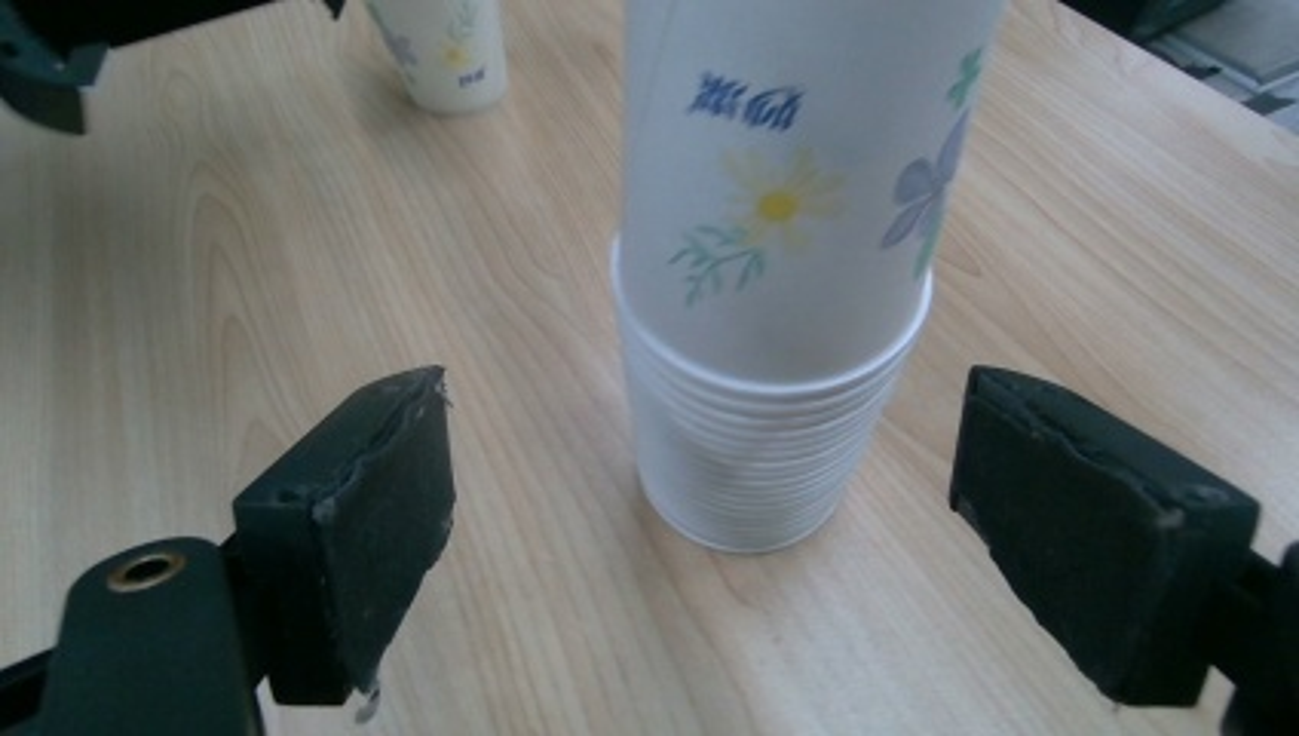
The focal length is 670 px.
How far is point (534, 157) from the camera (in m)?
0.33
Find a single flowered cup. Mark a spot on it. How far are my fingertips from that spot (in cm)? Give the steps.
Where the fingertips would meet: pixel (700, 406), depth ≈ 11.2 cm
Single flowered cup: pixel (445, 53), depth ≈ 32.2 cm
Ahead = object depth - fingertip depth = 32.2 - 11.2 = 21.0 cm
Right of the fingertips ≈ -10.7 cm
Down from the fingertips ≈ -15.9 cm
Straight-line distance = sqrt(ahead^2 + right^2 + down^2) = sqrt(21.0^2 + (-10.7)^2 + (-15.9)^2) = 28.4 cm
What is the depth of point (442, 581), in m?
0.22
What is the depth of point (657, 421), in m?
0.17
